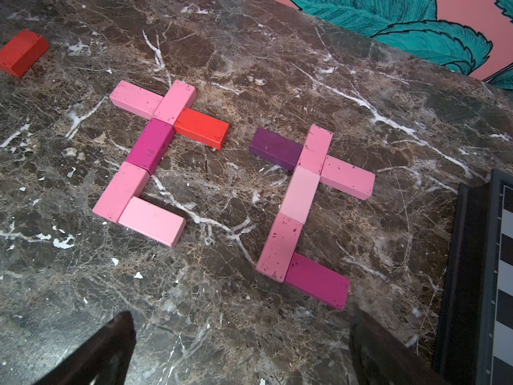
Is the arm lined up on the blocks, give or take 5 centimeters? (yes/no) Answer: no
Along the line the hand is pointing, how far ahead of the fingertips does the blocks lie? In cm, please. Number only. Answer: 12.3
